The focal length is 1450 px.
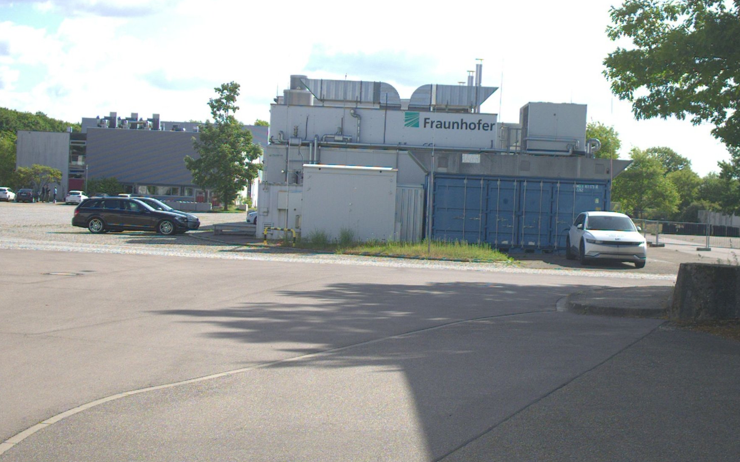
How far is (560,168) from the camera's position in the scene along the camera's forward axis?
48.4m

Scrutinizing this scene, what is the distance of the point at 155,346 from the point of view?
586 inches

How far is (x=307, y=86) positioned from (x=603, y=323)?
132ft

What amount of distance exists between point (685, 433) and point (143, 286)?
13962 millimetres

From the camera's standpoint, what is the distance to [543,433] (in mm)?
9806

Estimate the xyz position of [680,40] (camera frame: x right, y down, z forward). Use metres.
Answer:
(6.04, -3.69, 28.30)

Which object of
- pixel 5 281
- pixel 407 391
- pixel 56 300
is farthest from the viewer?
pixel 5 281

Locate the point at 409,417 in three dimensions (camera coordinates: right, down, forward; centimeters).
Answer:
(29, 134, 1049)

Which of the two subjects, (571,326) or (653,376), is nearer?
(653,376)

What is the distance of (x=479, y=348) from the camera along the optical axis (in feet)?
52.2

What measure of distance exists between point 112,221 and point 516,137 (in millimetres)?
16149

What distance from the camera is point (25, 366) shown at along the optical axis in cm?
1290

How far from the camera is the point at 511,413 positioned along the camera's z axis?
10.6m

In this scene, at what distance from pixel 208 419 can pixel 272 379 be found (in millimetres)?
2419

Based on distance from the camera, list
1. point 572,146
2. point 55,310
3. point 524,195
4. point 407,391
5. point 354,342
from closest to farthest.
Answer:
point 407,391
point 354,342
point 55,310
point 524,195
point 572,146

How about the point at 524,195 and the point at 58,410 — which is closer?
the point at 58,410

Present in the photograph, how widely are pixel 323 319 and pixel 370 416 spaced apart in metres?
8.33

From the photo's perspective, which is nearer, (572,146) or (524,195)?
(524,195)

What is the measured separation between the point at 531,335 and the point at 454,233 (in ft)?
102

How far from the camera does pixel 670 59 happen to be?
96.2 ft

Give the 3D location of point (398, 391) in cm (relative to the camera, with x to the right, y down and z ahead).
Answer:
(24, 132, 1207)

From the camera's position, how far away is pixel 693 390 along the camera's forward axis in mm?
12344

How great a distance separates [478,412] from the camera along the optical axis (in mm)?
10727
